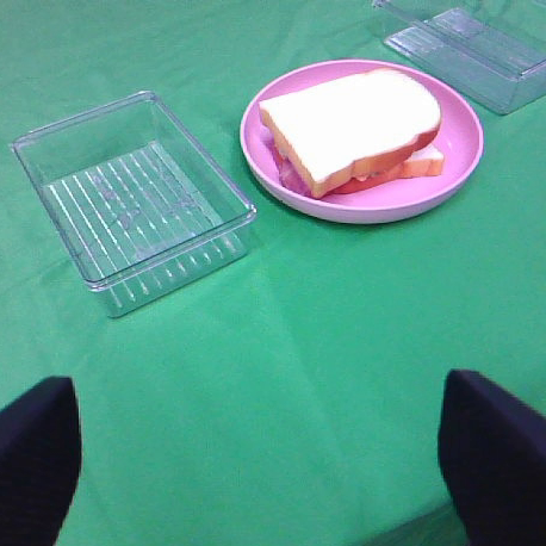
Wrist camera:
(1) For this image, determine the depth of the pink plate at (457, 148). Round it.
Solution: 52 cm
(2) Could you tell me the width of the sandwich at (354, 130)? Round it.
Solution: 14 cm
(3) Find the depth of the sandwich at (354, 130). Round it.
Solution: 49 cm
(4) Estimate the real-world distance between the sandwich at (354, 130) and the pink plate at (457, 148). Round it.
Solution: 10 cm
